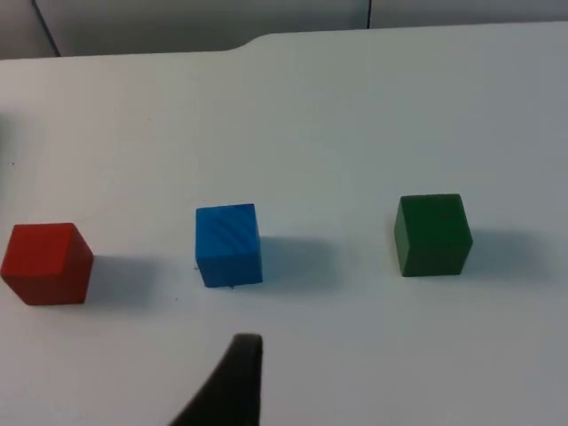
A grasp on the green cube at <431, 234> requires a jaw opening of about 2.6 in.
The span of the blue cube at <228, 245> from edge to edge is 2.0 in.
